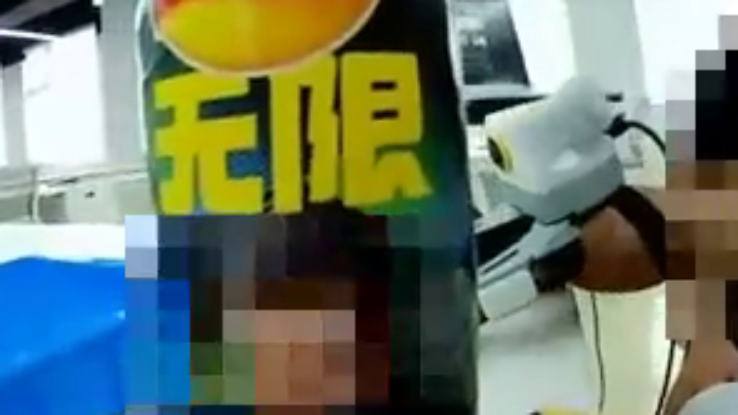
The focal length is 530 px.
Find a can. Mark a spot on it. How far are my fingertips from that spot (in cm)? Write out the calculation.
Where the fingertips would meet: at (332, 372), depth ≈ 12.4 cm
Can: at (293, 41), depth ≈ 7.7 cm
Ahead = object depth - fingertip depth = 7.7 - 12.4 = -4.7 cm
Right of the fingertips ≈ -0.5 cm
Down from the fingertips ≈ -7.0 cm
Total distance = √(ahead² + right² + down²) = √((-4.7)² + (-0.5)² + (-7.0)²) = 8.4 cm
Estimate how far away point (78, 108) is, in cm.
491.4
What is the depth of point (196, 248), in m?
0.077
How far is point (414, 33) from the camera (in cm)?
8.2
